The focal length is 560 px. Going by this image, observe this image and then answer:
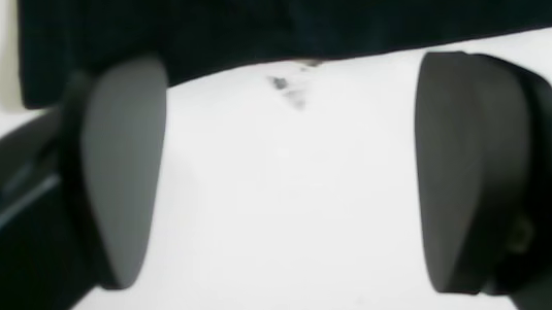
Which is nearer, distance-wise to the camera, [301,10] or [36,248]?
[36,248]

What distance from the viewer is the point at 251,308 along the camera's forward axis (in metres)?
0.175

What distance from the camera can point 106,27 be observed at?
0.596 ft

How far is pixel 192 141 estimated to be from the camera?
7.08 inches

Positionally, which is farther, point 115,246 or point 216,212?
point 216,212

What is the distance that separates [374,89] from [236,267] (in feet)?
0.231

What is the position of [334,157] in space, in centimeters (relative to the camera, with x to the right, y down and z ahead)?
(1.9, 0.0, 17.6)

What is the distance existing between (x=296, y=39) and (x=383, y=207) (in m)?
0.060

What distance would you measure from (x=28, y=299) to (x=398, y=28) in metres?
0.136

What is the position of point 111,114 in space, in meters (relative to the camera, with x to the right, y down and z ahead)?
(-0.026, -0.007, 0.091)

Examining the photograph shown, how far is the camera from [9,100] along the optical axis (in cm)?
18.5

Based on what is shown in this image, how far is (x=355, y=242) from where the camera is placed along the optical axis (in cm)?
17.3

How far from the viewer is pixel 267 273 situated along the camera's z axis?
0.175 meters

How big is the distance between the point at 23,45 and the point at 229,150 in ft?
0.248

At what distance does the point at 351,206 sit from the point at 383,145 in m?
0.021

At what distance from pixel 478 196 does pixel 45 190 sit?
0.060 meters

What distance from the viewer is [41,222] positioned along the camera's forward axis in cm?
7.9

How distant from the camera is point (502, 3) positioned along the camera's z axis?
6.86 inches

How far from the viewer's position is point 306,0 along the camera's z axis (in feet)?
0.586

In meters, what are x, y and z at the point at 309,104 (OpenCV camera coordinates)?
(0.011, -0.016, 0.178)
